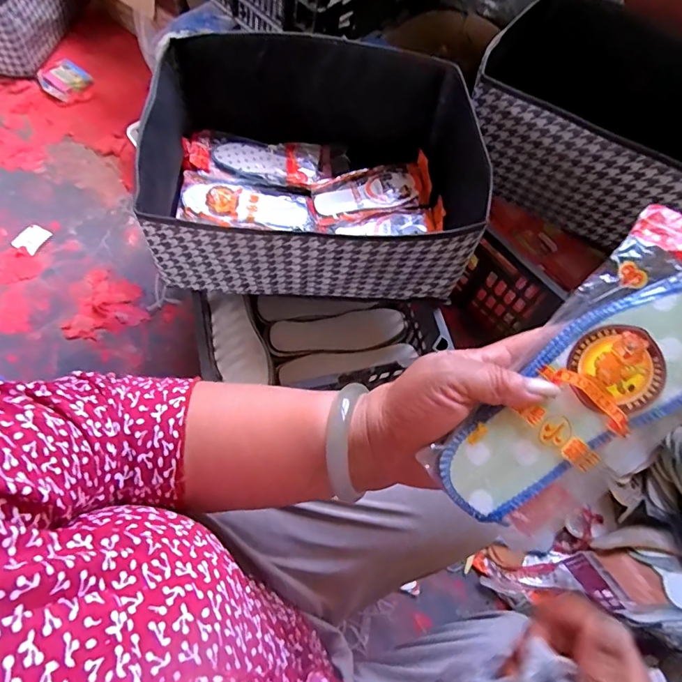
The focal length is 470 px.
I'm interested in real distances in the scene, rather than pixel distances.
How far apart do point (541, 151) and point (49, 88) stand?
1.22 m

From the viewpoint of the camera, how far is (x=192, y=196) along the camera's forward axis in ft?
2.33

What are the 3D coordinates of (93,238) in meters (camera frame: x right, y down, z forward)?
(-0.536, -0.222, 1.017)

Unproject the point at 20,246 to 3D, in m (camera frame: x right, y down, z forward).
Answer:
(-0.690, -0.203, 1.009)

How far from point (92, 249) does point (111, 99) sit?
0.48 m

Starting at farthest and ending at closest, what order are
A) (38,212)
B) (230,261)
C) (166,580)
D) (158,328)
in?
(38,212) > (158,328) > (230,261) > (166,580)

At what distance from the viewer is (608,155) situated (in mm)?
639

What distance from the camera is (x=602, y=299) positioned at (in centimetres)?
26.1

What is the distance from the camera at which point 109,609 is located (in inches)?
7.96

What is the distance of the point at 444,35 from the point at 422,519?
104.8cm

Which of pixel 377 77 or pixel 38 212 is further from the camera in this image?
pixel 38 212

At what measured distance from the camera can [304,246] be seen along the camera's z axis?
52.9 centimetres

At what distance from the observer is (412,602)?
2.477 ft

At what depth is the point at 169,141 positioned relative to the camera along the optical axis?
64.3cm

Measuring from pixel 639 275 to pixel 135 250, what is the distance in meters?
0.98

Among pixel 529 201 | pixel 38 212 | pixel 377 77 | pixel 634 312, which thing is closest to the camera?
pixel 634 312

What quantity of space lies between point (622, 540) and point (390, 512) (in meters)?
0.58

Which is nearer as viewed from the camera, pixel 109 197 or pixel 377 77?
pixel 377 77

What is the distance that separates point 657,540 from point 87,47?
174.4 cm

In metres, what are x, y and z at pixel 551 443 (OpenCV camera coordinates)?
(0.116, 0.056, 0.258)

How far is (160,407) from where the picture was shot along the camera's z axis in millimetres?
307

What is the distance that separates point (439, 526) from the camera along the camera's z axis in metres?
0.39

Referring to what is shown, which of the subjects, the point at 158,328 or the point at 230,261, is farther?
the point at 158,328
